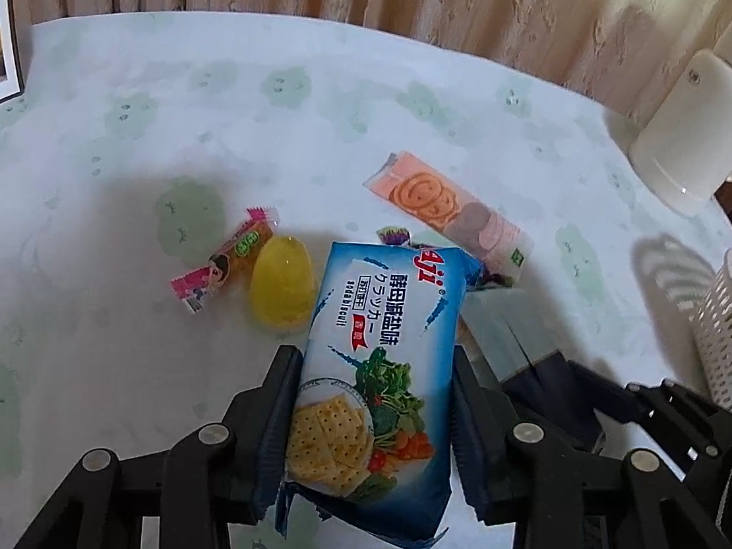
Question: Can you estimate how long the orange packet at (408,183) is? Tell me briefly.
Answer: Best guess, 0.120 m.

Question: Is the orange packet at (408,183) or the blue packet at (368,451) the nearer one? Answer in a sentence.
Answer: The blue packet is closer.

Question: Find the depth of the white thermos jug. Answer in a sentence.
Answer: I'd say 0.313 m.

